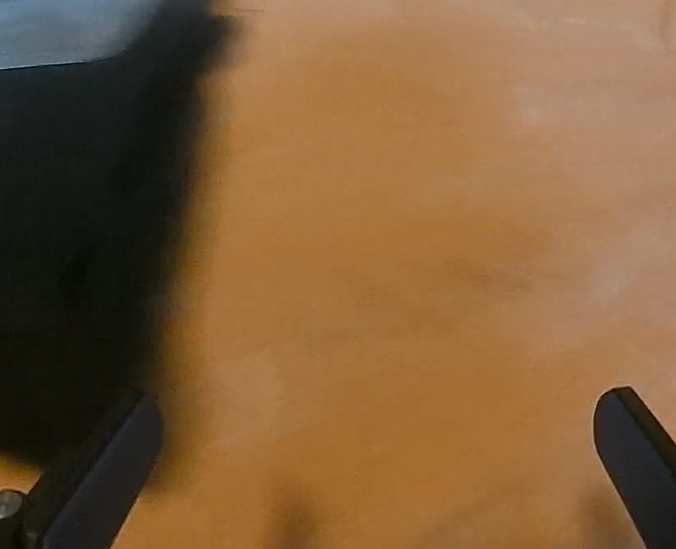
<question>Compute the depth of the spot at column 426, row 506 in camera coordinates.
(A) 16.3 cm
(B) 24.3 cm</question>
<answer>(A) 16.3 cm</answer>
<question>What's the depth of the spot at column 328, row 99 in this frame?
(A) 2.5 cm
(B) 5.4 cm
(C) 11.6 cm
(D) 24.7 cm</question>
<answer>(D) 24.7 cm</answer>
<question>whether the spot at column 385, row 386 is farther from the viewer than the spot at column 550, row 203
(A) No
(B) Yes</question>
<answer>(A) No</answer>
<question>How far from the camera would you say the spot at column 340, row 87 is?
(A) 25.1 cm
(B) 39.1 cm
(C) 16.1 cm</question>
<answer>(A) 25.1 cm</answer>
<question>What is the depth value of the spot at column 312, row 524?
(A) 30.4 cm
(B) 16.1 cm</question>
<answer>(B) 16.1 cm</answer>
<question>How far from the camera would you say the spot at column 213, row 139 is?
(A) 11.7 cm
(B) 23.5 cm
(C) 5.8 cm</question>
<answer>(B) 23.5 cm</answer>
